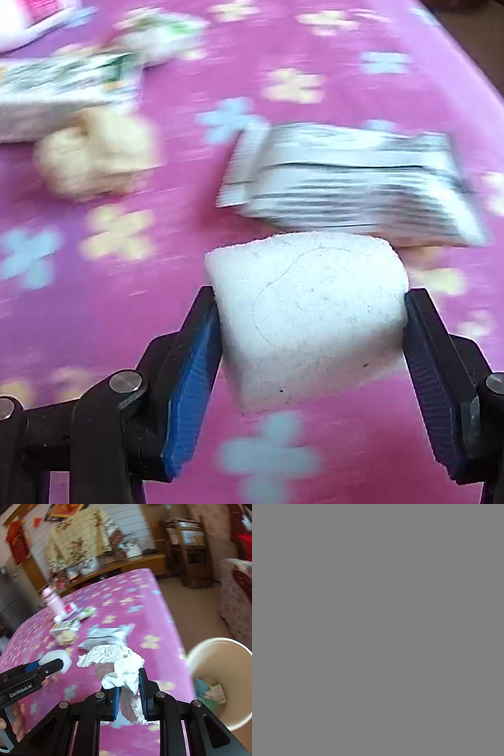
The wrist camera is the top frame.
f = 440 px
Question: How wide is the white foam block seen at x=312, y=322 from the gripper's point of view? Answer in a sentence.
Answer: To fit around the white foam block seen at x=312, y=322, the fingers should spread 4.8 centimetres.

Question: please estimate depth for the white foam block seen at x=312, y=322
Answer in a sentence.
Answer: From the lens, the white foam block seen at x=312, y=322 is about 10.5 centimetres away.

